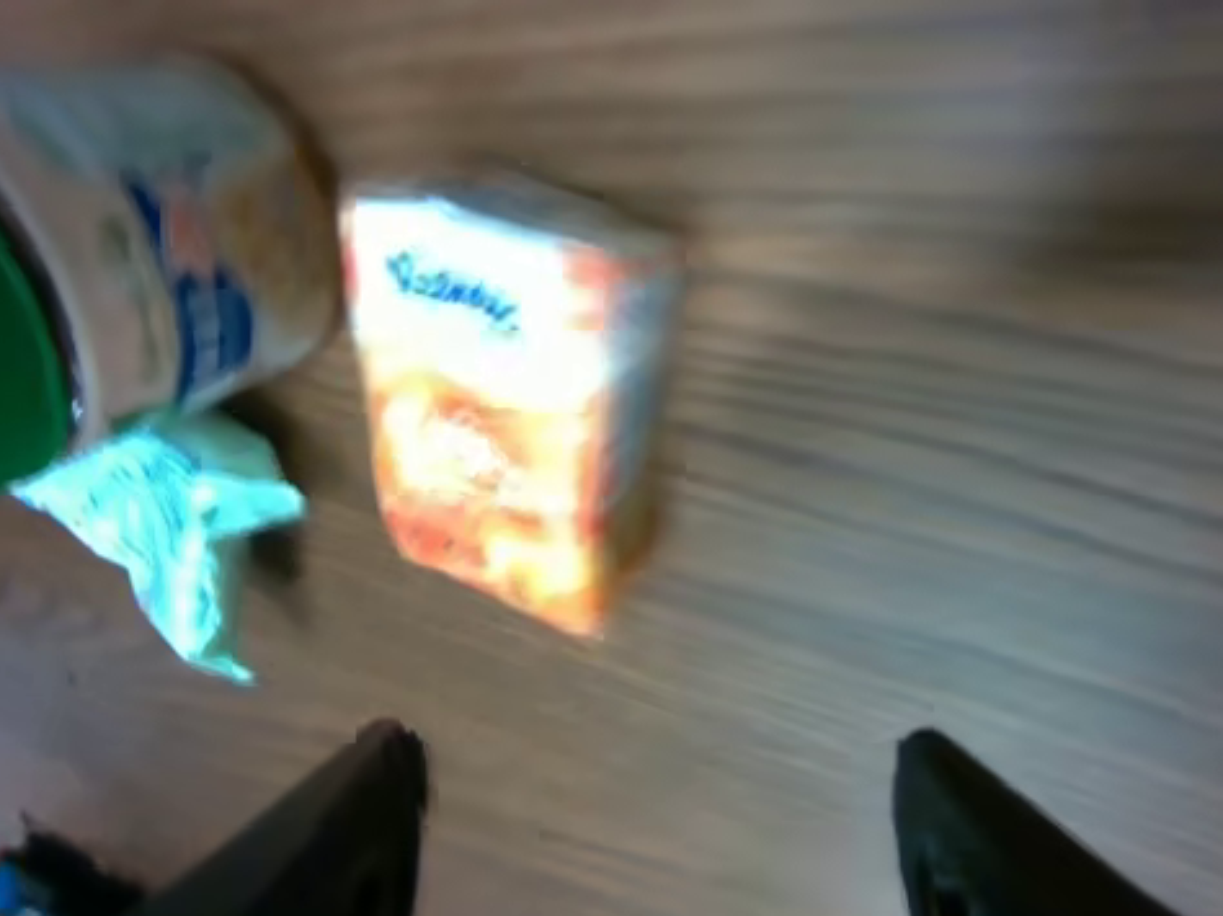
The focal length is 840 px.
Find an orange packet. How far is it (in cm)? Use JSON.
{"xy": [512, 285], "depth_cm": 12.7}
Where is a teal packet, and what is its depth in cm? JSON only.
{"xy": [166, 499], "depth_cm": 19.3}
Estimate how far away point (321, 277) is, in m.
0.171
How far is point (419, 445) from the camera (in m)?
0.151
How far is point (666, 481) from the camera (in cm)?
16.7
